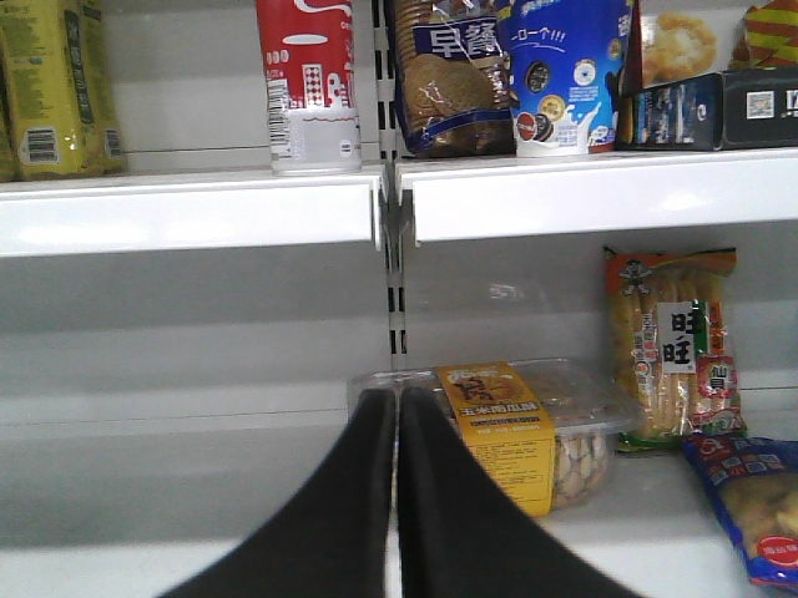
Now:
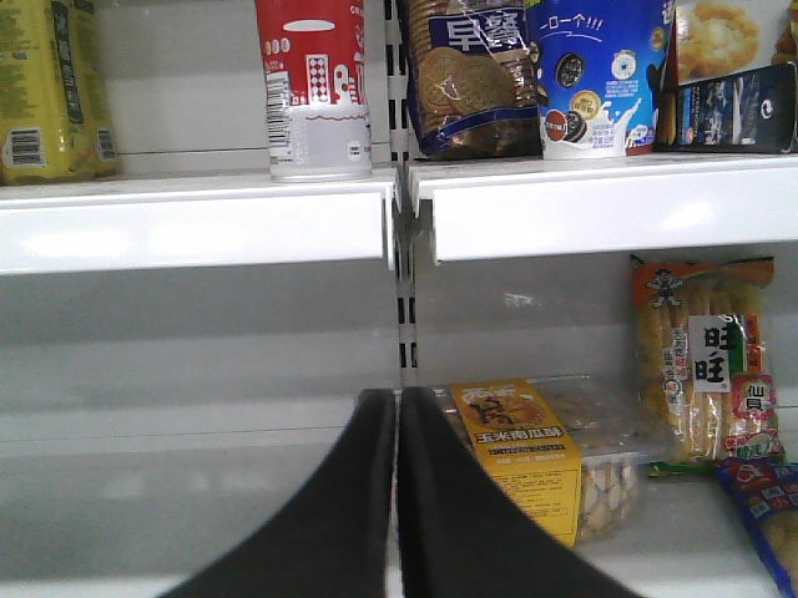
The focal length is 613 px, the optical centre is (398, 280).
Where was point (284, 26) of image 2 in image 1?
[284, 40]
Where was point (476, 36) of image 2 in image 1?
[457, 44]
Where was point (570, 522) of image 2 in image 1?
[545, 489]
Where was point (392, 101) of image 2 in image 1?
[381, 103]
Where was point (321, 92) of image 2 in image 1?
[316, 97]
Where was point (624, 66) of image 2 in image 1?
[585, 74]
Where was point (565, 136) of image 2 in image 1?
[534, 136]
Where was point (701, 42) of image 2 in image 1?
[664, 50]
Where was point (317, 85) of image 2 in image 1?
[312, 91]
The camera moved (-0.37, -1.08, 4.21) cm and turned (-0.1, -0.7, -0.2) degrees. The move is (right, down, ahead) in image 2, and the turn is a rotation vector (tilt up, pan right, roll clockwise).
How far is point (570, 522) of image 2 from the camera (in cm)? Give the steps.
Same point in image 1: (545, 489)
Lens distortion: small
Corrected for the turn = (545, 489) rotated by (0.1, 0.7, 0.2) degrees = (552, 489)
Disparity in y = 489 - 522 = -33 px
Pixels from centre = 489 - 280 = 209 px
Depth = (focal length * move down - pixels from centre * move ahead) / disparity = (613 * (-1.08) - 209 * 4.21) / (-33) = (-662.04 - 879.89) / (-33) = -1541.93 / (-33) = 46.7 cm
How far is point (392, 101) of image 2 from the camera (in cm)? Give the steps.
Same point in image 1: (381, 103)
Lens distortion: small
Corrected for the turn = (381, 103) rotated by (0.1, 0.7, 0.2) degrees = (389, 102)
Disparity in x = 389 - 392 = -3 px, too small to triangulate
Depth ≈ 59.7 cm
